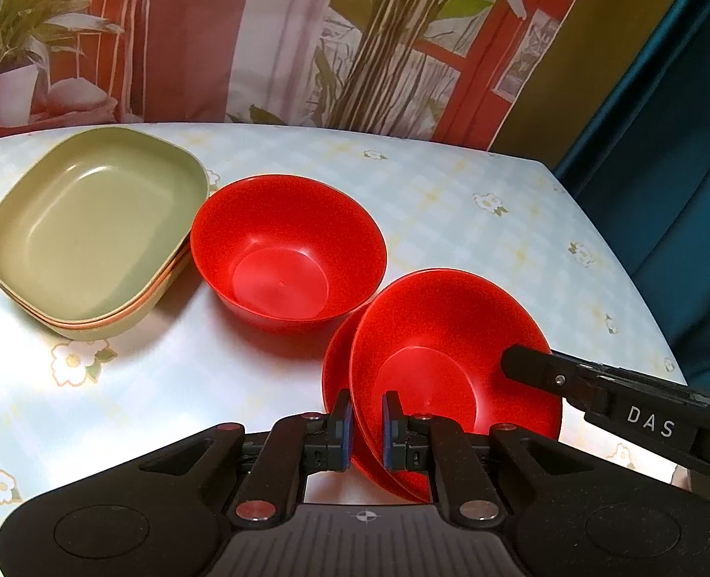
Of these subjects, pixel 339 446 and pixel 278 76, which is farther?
pixel 278 76

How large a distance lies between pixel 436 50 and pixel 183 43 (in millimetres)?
297

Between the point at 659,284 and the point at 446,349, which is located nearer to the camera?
the point at 446,349

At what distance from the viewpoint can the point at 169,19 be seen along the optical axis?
0.930 ft

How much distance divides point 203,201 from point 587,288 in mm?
394

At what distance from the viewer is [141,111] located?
37.0cm

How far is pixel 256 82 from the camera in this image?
1.267 feet

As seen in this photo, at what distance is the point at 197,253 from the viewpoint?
0.177 m

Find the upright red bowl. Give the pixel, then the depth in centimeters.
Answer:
[288, 250], 25.0 centimeters

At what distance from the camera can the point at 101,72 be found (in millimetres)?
301

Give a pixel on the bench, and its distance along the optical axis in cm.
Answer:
[475,205], 38.6 cm

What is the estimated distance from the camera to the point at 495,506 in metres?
0.054

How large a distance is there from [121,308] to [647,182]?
62.7cm

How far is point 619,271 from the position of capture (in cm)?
43.3

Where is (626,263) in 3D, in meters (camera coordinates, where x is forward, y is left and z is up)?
(0.445, -0.397, 0.039)

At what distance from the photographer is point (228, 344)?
206mm

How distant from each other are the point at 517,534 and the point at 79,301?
0.230 m

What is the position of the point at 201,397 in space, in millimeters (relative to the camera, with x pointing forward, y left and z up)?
(182, 82, -58)

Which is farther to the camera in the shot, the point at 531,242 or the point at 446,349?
the point at 531,242
